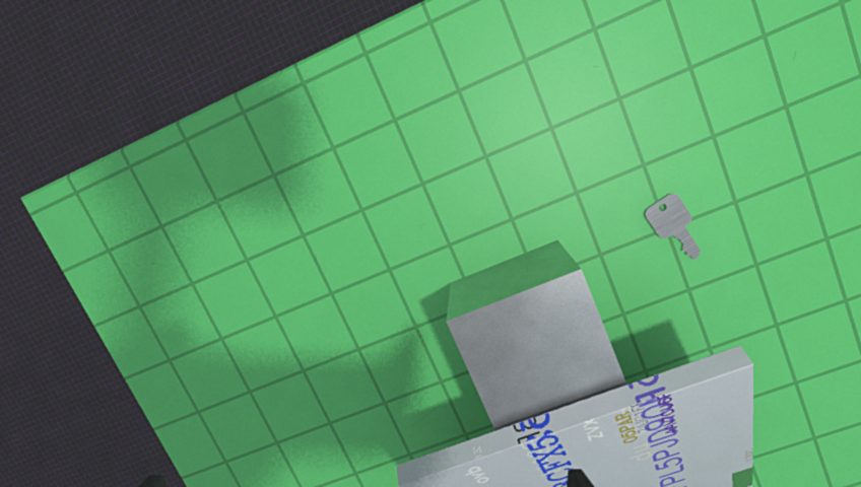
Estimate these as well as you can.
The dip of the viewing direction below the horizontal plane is 77 degrees.
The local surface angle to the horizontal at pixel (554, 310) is 0 degrees.
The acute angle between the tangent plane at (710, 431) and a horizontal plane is 30 degrees.
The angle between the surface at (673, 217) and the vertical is 90 degrees.
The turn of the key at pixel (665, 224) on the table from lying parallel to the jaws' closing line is 53 degrees.
